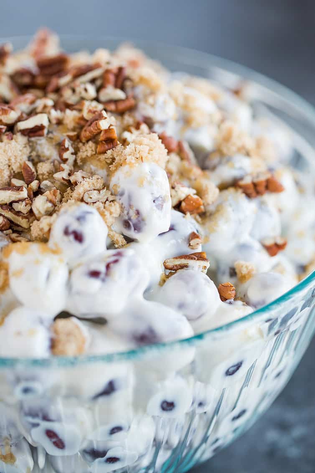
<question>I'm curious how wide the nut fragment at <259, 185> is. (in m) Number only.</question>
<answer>0.008</answer>
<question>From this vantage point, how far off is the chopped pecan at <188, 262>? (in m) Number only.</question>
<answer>0.272</answer>
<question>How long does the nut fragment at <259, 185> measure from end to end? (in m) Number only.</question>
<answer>0.017</answer>
